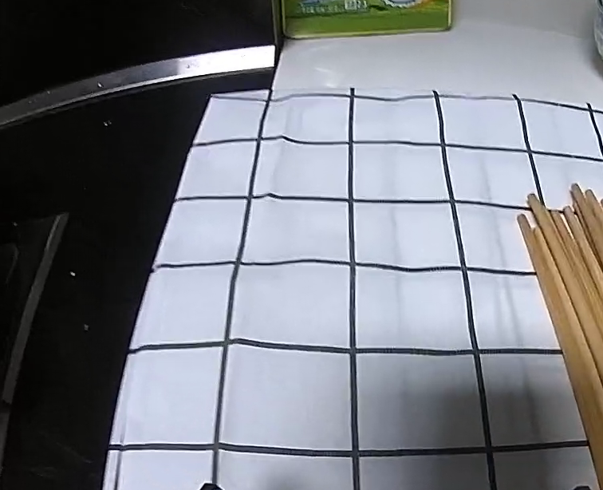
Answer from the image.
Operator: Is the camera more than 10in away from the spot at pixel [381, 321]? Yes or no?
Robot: no
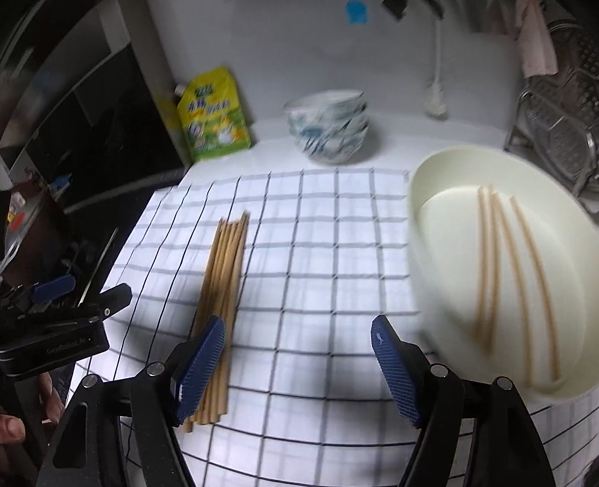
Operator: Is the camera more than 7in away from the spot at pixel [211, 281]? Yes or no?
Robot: yes
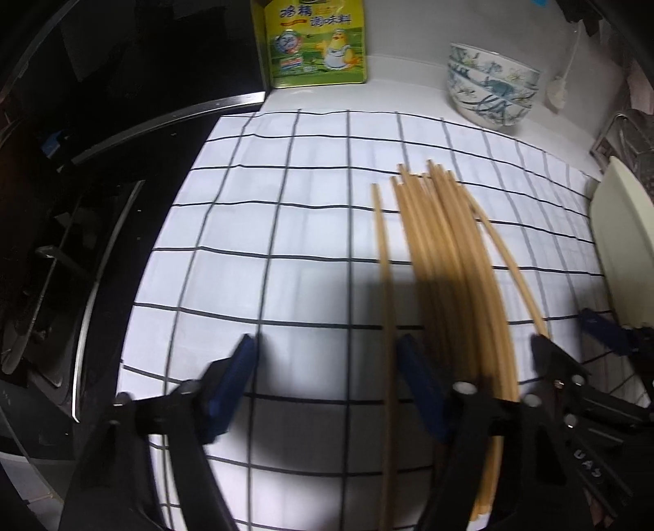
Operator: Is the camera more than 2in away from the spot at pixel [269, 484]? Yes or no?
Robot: yes
